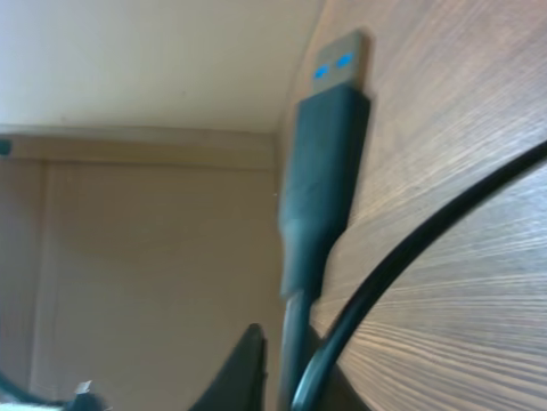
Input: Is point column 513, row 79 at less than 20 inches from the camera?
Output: Yep.
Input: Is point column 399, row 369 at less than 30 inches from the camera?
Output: Yep.
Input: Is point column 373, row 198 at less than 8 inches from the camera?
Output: Nope.
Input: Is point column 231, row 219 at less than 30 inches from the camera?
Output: Nope.
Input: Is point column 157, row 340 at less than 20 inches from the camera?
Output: Nope.
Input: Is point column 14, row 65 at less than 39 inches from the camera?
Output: Yep.
